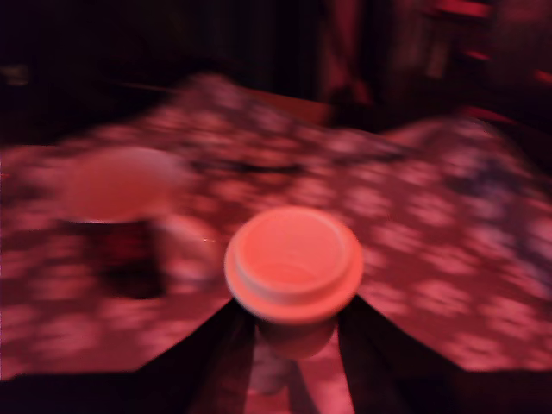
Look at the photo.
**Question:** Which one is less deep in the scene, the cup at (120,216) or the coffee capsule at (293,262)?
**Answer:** the coffee capsule

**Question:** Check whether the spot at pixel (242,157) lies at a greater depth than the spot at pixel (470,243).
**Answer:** yes

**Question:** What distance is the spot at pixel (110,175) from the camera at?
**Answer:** about 27.4 cm

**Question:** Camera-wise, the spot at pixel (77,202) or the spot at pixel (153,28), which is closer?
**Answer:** the spot at pixel (77,202)

